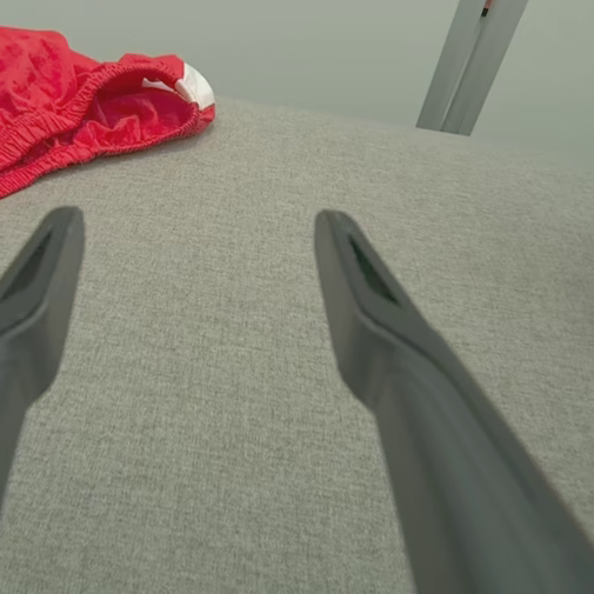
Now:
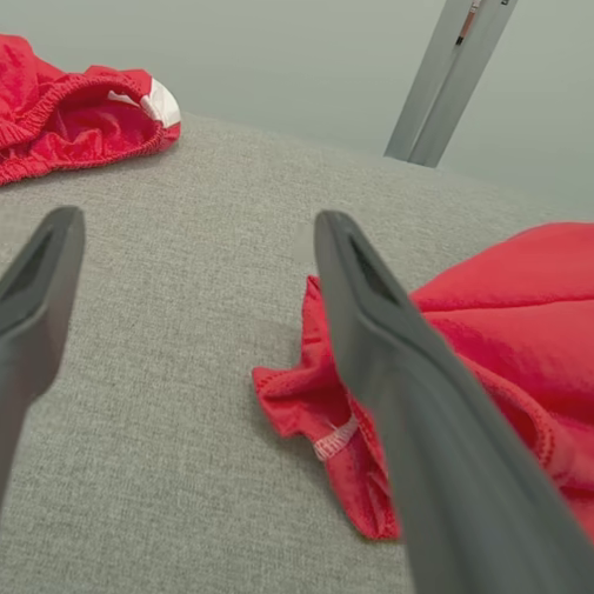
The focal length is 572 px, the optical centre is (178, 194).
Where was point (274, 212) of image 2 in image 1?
[313, 184]
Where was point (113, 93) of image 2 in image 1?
[147, 80]
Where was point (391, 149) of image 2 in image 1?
[424, 118]
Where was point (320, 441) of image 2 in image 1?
hidden
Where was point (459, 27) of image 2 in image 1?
out of view
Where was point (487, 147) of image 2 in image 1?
[520, 115]
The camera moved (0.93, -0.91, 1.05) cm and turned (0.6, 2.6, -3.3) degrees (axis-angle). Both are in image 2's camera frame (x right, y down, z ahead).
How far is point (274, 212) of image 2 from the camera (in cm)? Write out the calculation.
Same point in image 1: (313, 184)
Lens distortion: small
Corrected for the turn = (313, 184) rotated by (-0.6, -2.6, 3.3) degrees = (286, 197)
Disparity in y = 197 − 212 = -15 px
Pixels from centre = 197 − 194 = 3 px
Depth = (focal length × move down − pixels from centre × move ahead) ÷ disparity = (572 × (-0.91) − 3 × 1.05) ÷ (-15) = (-520.52 − 3.15) ÷ (-15) = -523.67 ÷ (-15) = 34.9 cm
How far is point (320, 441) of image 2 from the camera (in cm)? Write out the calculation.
Same point in image 1: hidden, so can't triangulate
Depth by eye ≈ 20.5 cm
